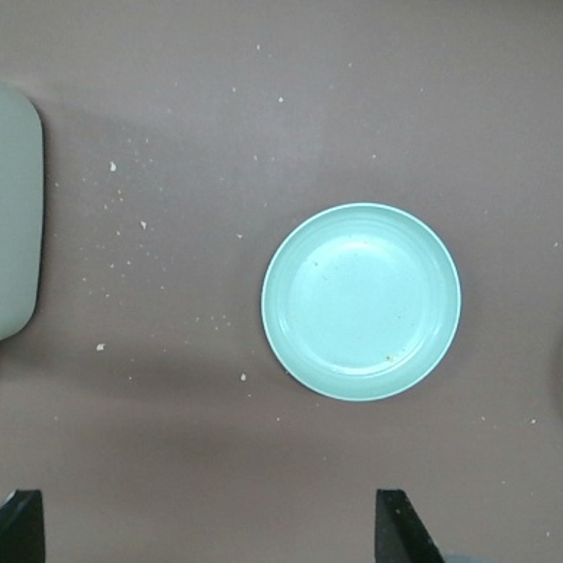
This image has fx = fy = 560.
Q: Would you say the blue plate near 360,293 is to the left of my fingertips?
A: No.
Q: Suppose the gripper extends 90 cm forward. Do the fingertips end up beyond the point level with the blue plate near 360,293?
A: Yes.
